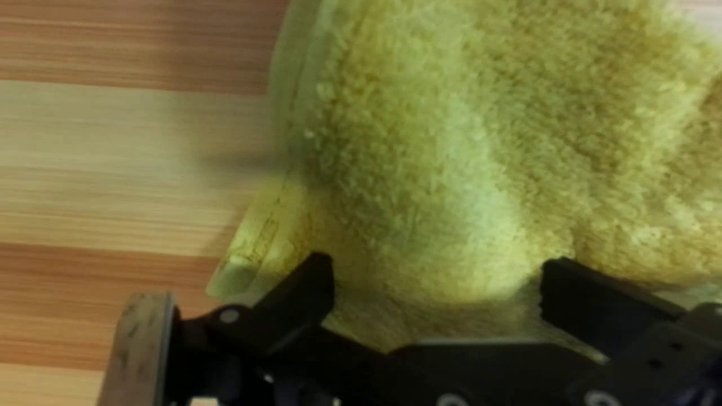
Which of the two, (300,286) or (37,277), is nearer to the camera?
(300,286)

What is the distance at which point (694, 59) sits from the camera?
104 millimetres

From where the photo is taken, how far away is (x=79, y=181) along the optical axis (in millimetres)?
139

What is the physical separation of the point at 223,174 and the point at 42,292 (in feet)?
0.303

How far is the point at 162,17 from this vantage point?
0.118 m

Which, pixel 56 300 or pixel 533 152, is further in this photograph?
pixel 56 300

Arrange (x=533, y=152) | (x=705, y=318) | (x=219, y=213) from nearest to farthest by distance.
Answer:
(x=705, y=318) → (x=533, y=152) → (x=219, y=213)

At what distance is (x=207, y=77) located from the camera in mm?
123

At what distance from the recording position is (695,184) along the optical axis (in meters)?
0.114

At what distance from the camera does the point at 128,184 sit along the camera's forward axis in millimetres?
139

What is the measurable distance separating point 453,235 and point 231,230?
0.246 feet

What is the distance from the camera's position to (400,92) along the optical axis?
111mm

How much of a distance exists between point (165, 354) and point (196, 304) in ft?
0.234

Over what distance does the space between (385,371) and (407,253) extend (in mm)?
52

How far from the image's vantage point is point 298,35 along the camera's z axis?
112 millimetres

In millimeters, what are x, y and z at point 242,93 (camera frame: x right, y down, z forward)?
(-35, -33, 124)

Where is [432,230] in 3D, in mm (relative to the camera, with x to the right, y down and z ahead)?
(22, 8, 123)
